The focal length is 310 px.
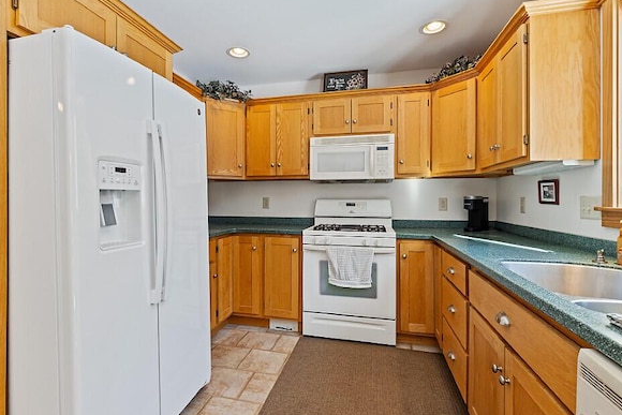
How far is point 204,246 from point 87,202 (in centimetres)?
77

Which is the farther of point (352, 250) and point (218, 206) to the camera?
point (218, 206)

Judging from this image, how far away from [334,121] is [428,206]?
1.20 metres

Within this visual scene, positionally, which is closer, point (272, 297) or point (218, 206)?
point (272, 297)

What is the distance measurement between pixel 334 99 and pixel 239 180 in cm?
122

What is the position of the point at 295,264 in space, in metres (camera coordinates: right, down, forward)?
(-0.14, 0.49, 2.68)

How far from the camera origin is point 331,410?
68.3 inches

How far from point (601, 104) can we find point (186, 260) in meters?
2.16

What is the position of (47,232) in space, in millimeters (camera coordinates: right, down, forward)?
(-884, 83, 1012)

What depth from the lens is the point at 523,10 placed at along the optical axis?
5.19 feet

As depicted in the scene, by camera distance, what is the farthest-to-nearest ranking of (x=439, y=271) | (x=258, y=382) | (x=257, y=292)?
1. (x=257, y=292)
2. (x=439, y=271)
3. (x=258, y=382)

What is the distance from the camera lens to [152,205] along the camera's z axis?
134 cm

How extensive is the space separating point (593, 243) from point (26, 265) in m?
2.47

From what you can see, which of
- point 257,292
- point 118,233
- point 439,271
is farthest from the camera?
point 257,292

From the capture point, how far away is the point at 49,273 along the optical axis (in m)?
1.01

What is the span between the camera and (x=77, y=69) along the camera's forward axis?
101 cm

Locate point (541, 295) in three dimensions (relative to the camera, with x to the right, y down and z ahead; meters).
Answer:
(0.68, 0.26, 0.94)

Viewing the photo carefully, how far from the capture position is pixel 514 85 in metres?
1.74

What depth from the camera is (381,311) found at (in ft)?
8.17

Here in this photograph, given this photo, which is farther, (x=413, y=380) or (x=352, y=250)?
(x=352, y=250)

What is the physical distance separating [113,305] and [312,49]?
227 centimetres

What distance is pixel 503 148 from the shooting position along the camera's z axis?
190 centimetres

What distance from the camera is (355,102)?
2.79 metres
